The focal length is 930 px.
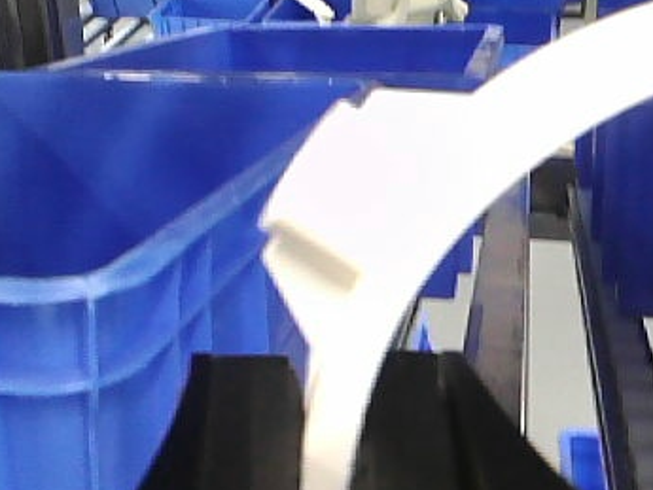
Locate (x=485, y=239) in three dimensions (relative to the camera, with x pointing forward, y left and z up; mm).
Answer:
(771, -129, 5)

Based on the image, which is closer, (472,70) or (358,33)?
(472,70)

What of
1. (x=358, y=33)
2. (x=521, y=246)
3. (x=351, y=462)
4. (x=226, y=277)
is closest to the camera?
(x=351, y=462)

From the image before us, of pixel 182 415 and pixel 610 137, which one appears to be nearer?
pixel 182 415

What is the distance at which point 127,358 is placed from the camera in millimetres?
276

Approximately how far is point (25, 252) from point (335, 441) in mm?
684

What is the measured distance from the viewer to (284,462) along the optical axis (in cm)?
9.5

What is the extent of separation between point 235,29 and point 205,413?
1097mm

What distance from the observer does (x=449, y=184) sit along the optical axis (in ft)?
0.338

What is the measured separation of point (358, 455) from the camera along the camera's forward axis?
0.098 metres

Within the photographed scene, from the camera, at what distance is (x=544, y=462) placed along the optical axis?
0.094m

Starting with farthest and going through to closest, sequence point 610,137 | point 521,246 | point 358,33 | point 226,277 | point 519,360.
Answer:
point 358,33 → point 521,246 → point 610,137 → point 519,360 → point 226,277

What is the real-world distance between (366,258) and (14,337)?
181mm

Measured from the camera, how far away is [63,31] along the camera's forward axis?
100.8cm

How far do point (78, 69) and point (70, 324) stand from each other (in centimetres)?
56.2

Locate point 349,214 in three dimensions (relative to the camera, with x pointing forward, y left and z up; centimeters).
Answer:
(10.8, -0.3, 0.3)

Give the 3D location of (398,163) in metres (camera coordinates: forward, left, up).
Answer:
(0.109, -0.008, 0.009)

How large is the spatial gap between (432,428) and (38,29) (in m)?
0.977

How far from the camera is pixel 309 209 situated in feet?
0.366

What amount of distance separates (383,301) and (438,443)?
0.051 feet

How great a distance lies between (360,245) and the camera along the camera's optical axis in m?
0.105

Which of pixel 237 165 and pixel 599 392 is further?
pixel 237 165

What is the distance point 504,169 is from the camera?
0.102m
